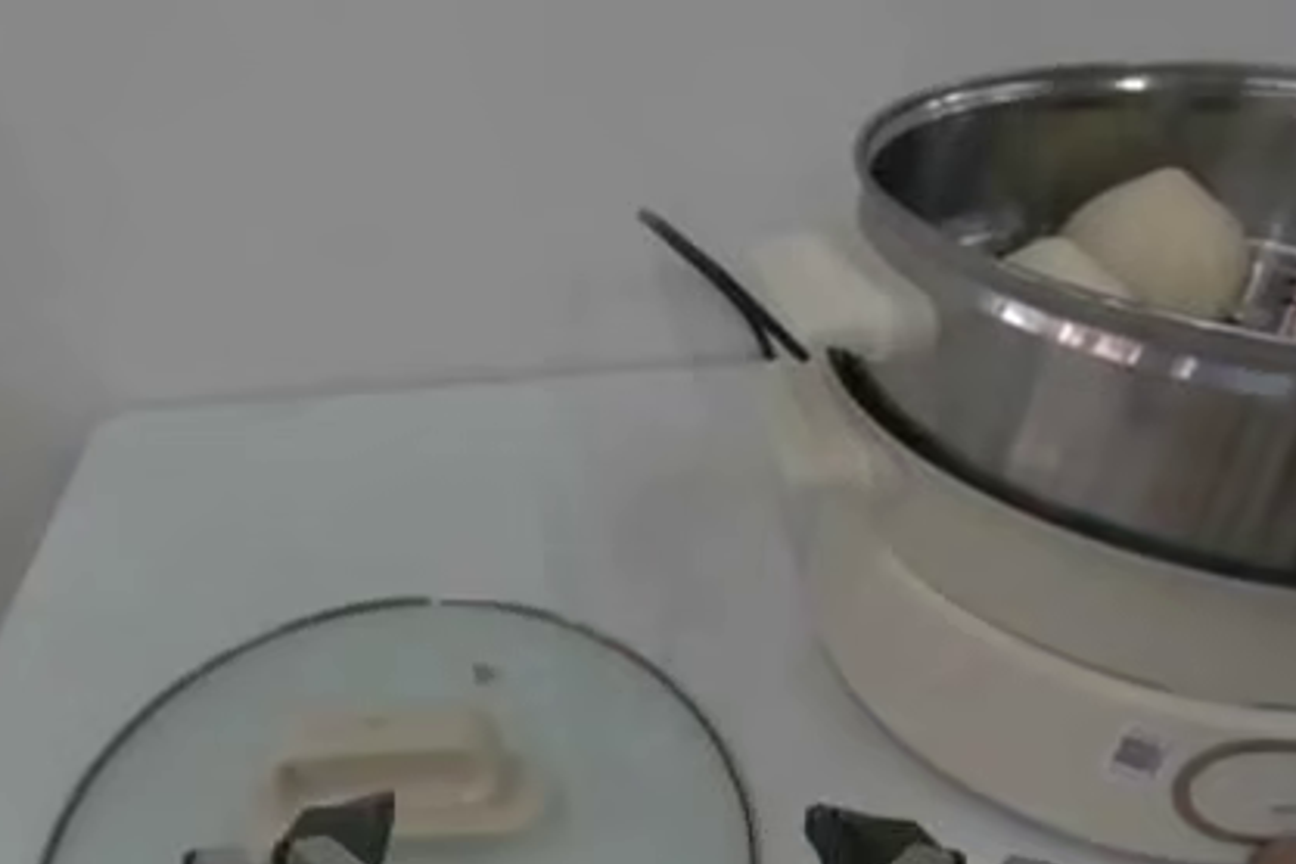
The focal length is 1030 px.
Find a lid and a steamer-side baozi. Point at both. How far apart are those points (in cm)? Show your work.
Lid: at (629, 840), depth ≈ 40.8 cm
Steamer-side baozi: at (1154, 228), depth ≈ 40.9 cm
Difference across the image ≈ 32.5 cm
Depth difference = 40.9 − 40.8 = 0.1 cm
Straight-line distance = √(difference across the image² + depth difference²) = √(32.5² + 0.1²) = 32.5 cm
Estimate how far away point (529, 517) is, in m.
0.574
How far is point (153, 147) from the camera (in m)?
0.571
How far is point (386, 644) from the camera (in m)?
0.492
